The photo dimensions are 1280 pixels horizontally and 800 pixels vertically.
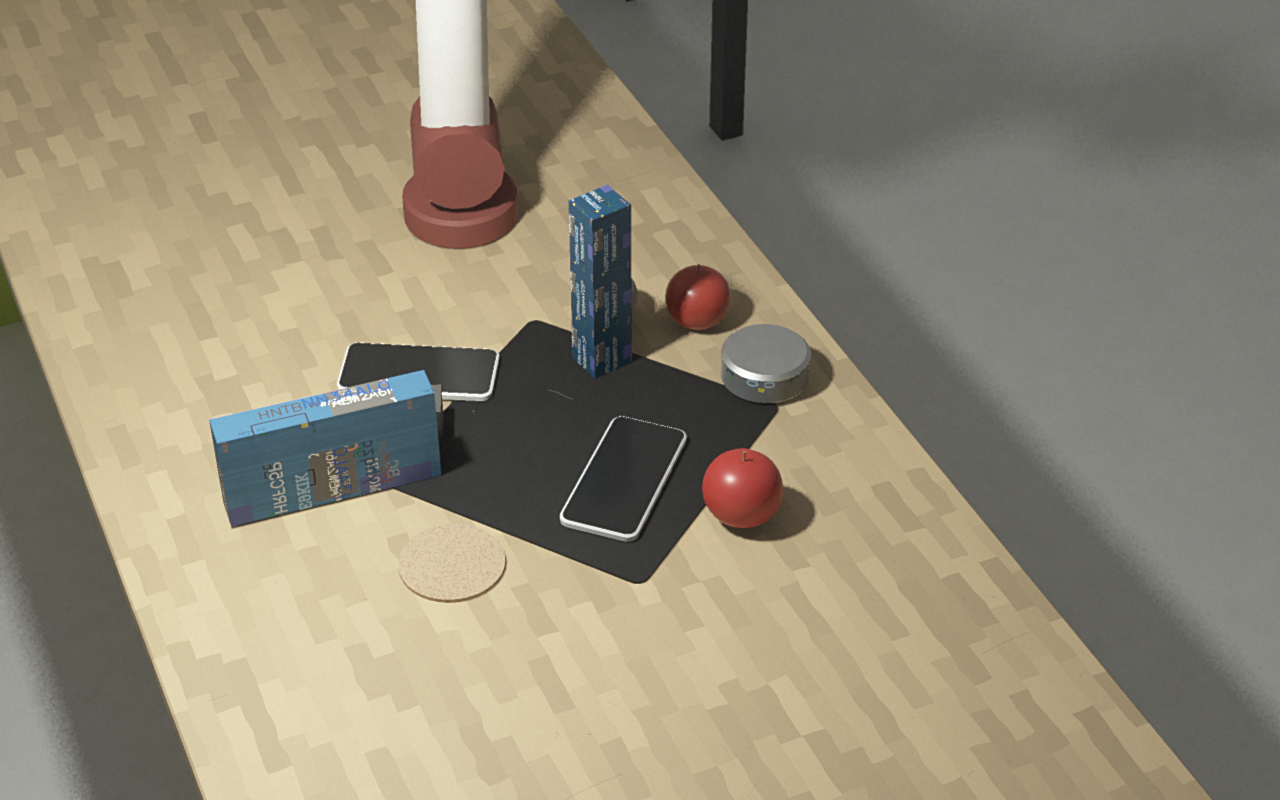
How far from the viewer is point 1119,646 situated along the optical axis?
267.0 cm

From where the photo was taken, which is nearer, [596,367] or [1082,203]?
[596,367]

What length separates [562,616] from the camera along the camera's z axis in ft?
6.00

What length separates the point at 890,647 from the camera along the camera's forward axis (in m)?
1.80

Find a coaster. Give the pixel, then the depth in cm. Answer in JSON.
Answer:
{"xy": [451, 563], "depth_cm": 187.1}

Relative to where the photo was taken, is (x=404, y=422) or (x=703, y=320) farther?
(x=703, y=320)

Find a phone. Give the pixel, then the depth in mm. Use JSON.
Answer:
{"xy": [623, 479], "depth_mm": 1943}

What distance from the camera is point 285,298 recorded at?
2163 mm

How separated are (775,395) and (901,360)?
1098 millimetres

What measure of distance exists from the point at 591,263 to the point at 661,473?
0.20 meters

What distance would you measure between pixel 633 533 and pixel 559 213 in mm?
501

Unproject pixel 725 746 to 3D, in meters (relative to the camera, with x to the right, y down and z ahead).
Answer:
(0.068, 0.276, 1.720)

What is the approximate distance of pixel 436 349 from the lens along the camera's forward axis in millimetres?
2084

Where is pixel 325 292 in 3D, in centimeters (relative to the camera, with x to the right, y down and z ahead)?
(-31.6, -10.8, 217.0)

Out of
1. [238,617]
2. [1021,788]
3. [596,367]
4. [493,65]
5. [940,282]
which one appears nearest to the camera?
[1021,788]

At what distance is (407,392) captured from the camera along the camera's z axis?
6.213 ft

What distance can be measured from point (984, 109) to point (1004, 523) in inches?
39.34

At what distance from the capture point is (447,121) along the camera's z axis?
215.2 cm

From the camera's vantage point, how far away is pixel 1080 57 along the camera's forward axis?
12.198 feet
